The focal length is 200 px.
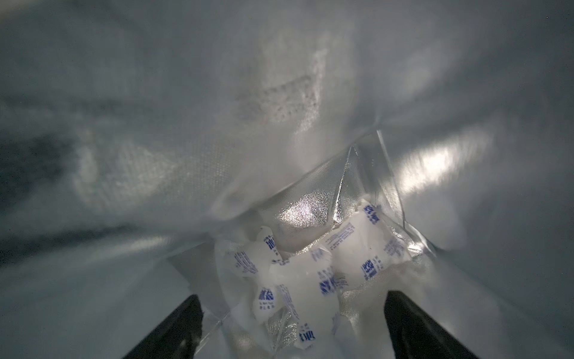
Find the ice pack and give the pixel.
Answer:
(311, 277)

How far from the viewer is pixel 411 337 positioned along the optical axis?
0.250 ft

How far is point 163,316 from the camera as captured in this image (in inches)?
6.59

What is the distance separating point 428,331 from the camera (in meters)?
0.066

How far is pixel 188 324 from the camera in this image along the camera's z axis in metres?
0.087

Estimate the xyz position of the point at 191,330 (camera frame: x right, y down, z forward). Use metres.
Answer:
(-0.044, 0.060, 0.089)

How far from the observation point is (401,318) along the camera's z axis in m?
0.082

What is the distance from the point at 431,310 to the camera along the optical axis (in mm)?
188

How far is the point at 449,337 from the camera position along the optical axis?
6.4cm

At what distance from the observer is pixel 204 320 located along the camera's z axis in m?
0.191
